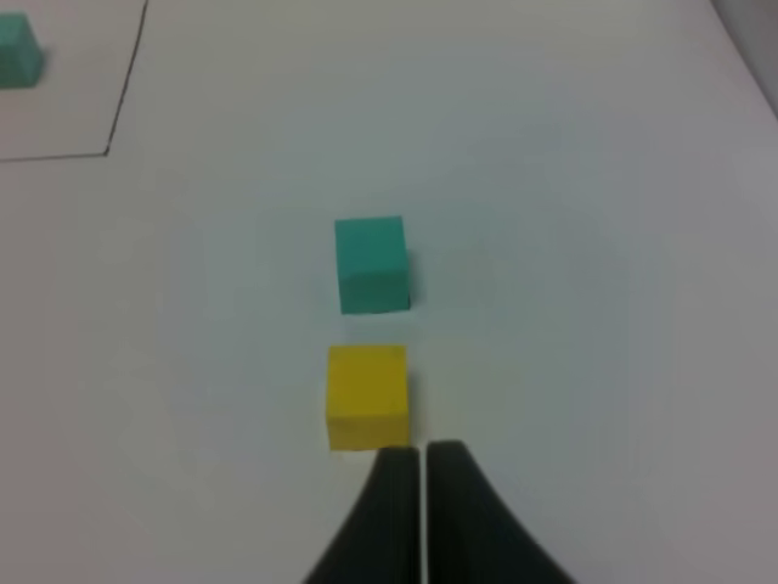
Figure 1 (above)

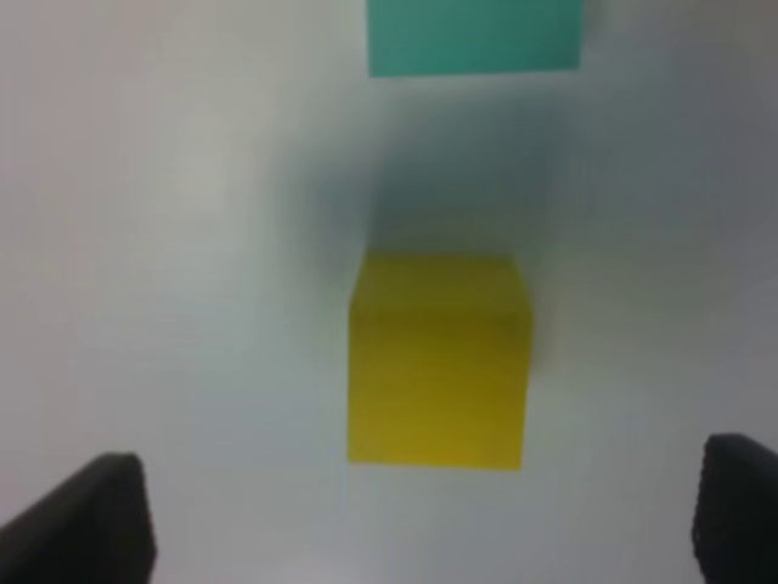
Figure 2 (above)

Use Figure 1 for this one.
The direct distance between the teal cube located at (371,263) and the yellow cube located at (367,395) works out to 8.4 cm.
